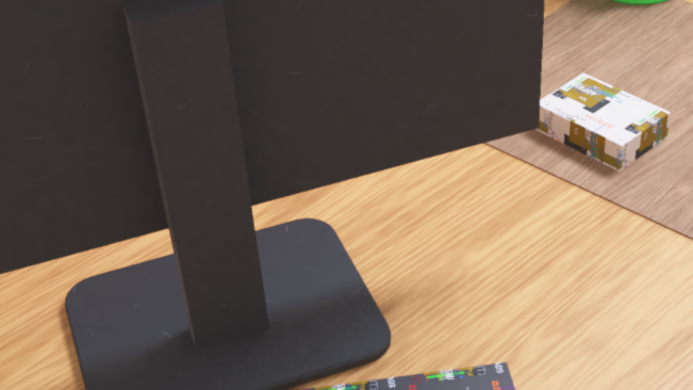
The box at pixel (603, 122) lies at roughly one hundred centimetres from the camera.
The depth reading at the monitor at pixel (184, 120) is seventy-three centimetres.
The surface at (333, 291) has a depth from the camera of eighty-nine centimetres.
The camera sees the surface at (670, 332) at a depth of eighty-four centimetres.
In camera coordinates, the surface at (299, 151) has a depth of eighty-one centimetres.
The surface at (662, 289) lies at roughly eighty-eight centimetres from the camera.
